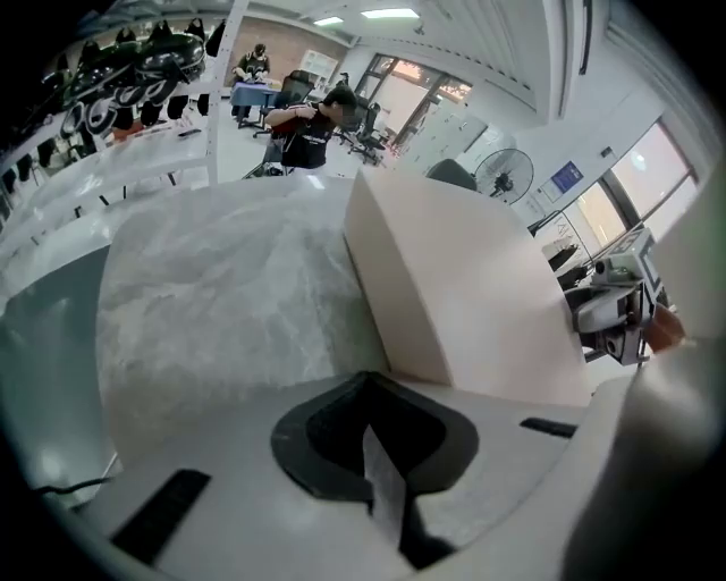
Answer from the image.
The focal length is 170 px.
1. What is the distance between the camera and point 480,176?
1.942m
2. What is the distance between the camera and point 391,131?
3.180m
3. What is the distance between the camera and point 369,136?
2.668m
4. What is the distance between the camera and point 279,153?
1.112m
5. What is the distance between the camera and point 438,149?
2.174m
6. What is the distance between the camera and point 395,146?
3.261m
